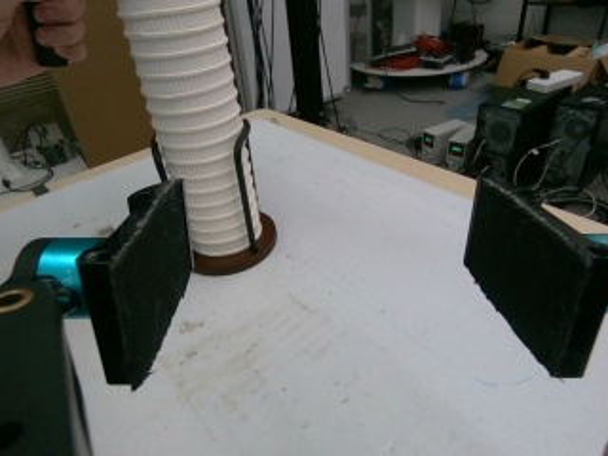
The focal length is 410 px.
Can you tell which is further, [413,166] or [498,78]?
[498,78]

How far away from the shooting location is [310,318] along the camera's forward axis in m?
0.348

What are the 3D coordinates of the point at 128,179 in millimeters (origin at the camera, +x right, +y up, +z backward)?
(-259, 71, -603)

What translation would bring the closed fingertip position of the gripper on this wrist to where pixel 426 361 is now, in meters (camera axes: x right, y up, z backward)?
(0.083, -0.092, -0.190)

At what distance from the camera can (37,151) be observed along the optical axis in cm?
212.7

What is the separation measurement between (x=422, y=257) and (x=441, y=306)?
6.6cm

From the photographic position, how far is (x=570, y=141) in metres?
1.519

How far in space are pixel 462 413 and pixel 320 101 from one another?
1409 mm

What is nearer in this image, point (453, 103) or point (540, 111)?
point (540, 111)

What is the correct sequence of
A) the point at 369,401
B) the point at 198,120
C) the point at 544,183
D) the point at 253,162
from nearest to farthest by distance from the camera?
the point at 369,401, the point at 198,120, the point at 253,162, the point at 544,183

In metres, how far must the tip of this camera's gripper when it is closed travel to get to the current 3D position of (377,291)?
0.265

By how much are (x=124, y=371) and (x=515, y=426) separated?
26.5 cm

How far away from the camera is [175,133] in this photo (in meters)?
0.338

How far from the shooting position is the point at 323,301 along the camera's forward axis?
1.187 ft

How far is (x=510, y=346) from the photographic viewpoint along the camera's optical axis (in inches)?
12.11

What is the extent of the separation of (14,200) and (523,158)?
158.1cm

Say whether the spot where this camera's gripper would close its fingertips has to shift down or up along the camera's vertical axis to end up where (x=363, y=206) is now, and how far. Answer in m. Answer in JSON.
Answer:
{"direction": "up", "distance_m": 0.032}

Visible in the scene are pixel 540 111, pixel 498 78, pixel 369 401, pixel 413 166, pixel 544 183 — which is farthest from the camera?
pixel 498 78

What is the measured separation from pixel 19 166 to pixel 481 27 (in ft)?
10.219

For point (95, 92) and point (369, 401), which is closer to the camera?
point (369, 401)

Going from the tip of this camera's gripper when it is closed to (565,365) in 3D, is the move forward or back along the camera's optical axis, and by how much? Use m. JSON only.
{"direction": "back", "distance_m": 0.037}

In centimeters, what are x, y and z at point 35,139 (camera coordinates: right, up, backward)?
(-142.7, 46.9, -215.0)

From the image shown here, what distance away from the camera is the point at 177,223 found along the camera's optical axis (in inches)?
4.01

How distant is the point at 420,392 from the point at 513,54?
2.570 meters

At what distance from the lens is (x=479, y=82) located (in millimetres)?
2857

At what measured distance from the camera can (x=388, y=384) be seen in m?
0.290

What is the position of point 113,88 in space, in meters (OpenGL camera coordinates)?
(-0.829, 0.606, -1.767)
